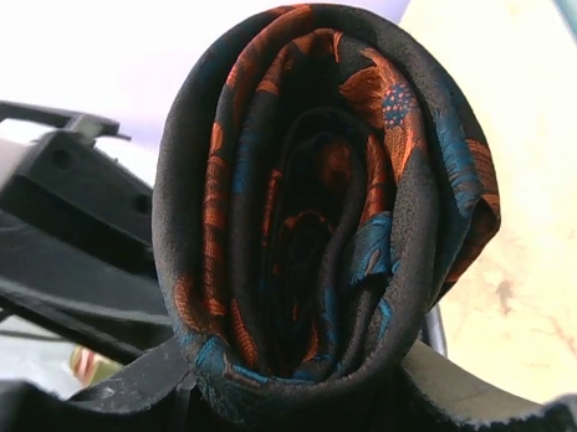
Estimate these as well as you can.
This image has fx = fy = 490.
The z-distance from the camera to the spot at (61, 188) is 6.8in.
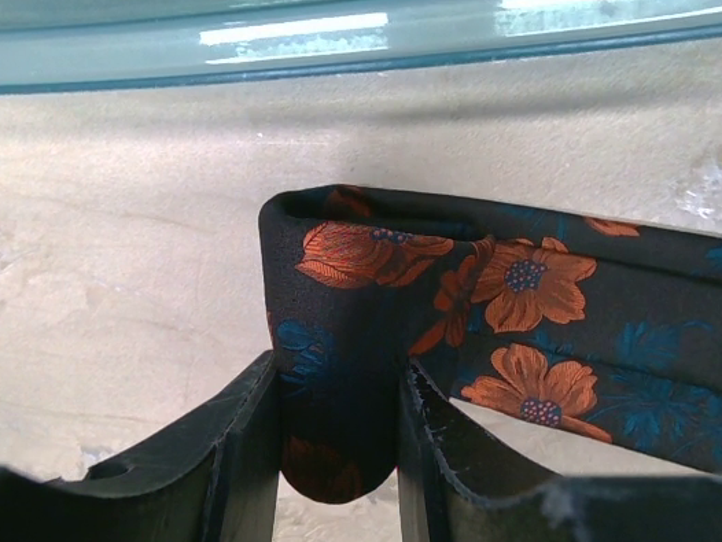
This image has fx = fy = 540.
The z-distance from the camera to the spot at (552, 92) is 6.3in.
